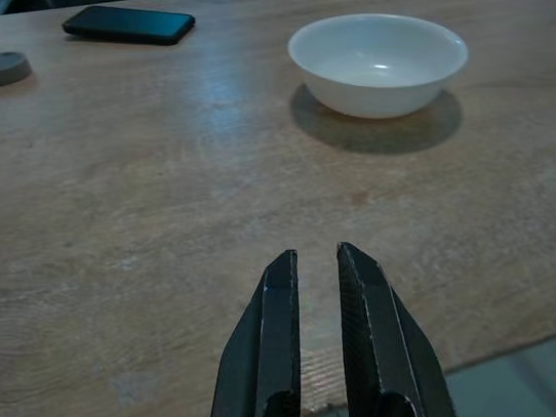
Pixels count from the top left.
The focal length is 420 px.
further back: point (158,161) or point (168,40):
Point (168,40).
further back: point (262,64) or point (309,202):
Point (262,64).
further back: point (73,336) or point (101,67):
Point (101,67).
line length point (408,154) to point (158,161):
18.8 centimetres.
depth of point (408,154):
31.1 centimetres.
measured distance point (73,336) to point (101,67):
34.2 centimetres.
